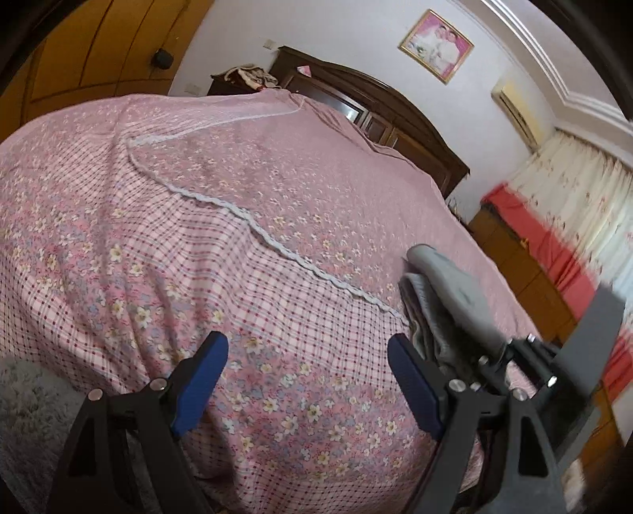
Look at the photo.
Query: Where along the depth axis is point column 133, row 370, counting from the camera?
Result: About 11.9cm
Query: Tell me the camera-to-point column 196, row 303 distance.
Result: About 16.4cm
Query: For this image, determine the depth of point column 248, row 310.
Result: About 18.4cm
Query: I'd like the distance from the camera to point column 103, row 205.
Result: About 15.6cm
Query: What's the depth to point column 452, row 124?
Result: About 196.5cm
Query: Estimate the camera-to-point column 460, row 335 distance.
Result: About 23.6cm
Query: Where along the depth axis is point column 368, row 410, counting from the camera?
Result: About 18.3cm
